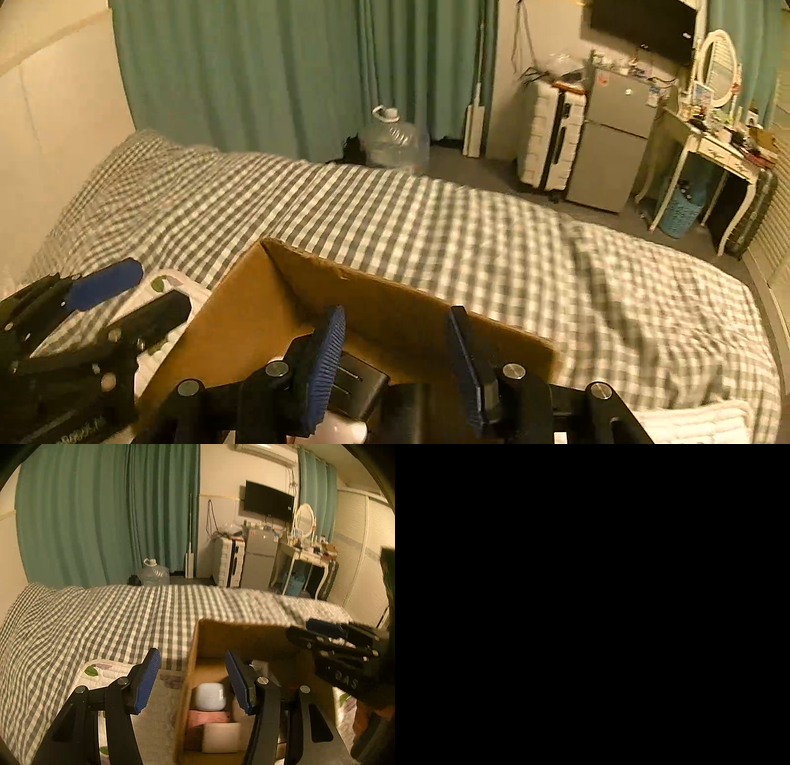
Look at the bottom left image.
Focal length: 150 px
depth diff the small fridge at <259, 559> - the white floral quilted mat at <103, 671>: 134.7 centimetres
measured distance the small fridge at <259, 559> to pixel <293, 551>: 47.0 centimetres
point-to-point distance the open cardboard box at <247, 638>–the white floral quilted mat at <103, 671>: 25.5 centimetres
